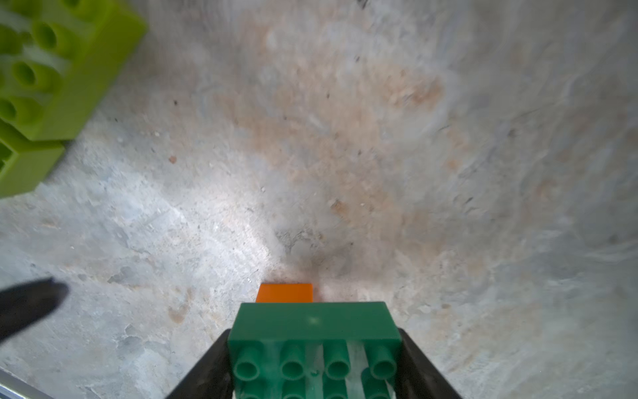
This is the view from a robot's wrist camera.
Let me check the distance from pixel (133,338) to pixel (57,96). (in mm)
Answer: 142 mm.
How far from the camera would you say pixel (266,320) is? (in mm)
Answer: 83 mm.
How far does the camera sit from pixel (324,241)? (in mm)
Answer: 128 mm.
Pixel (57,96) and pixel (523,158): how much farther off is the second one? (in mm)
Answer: 26 mm.
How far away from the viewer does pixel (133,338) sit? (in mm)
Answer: 153 mm.
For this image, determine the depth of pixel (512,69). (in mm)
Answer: 102 mm.
